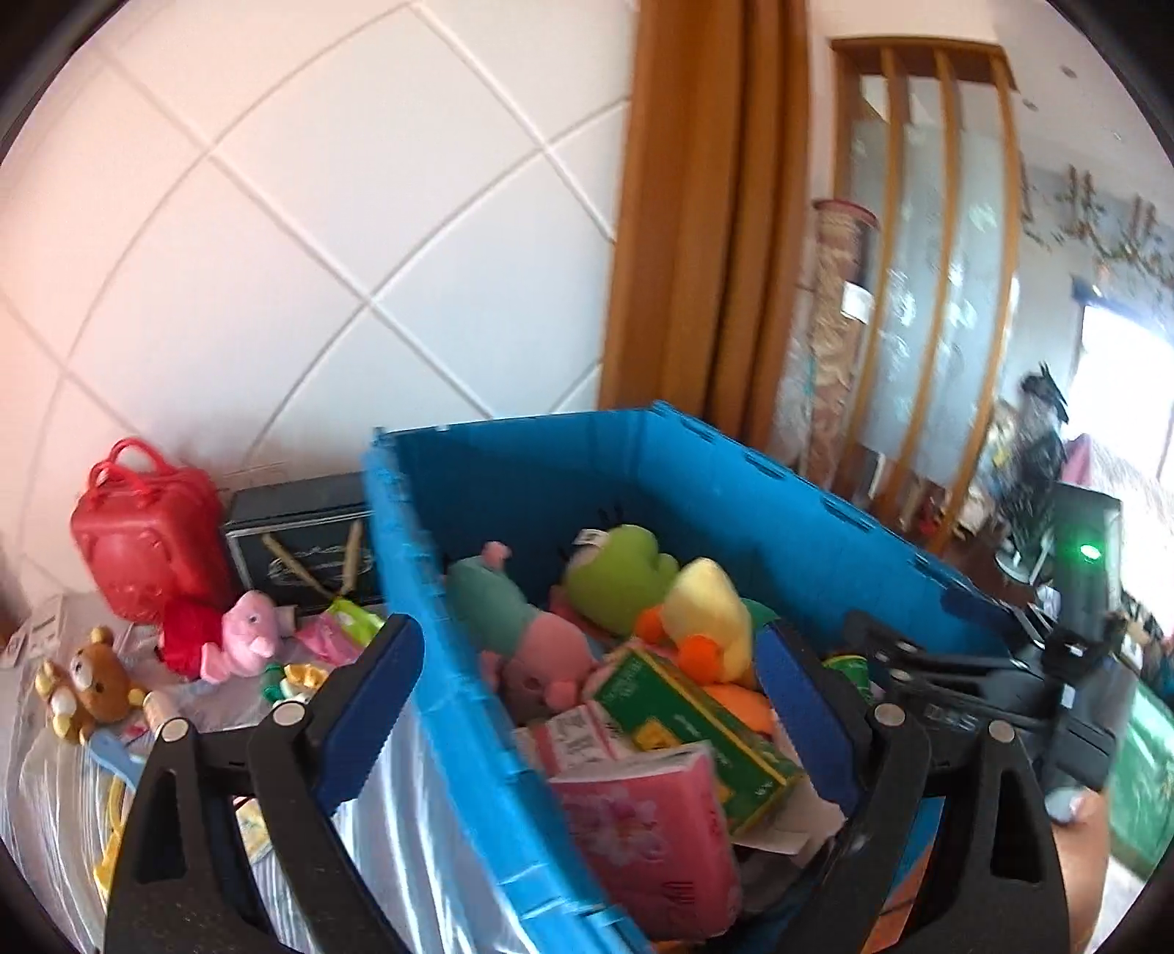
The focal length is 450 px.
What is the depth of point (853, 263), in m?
0.927
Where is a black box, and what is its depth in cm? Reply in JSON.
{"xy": [307, 514], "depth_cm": 52.6}
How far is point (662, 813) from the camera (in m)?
0.187
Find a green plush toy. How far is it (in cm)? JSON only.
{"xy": [617, 574], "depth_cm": 52.1}
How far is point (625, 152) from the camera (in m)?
0.646
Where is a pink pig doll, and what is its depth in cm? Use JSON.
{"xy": [250, 637], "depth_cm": 44.7}
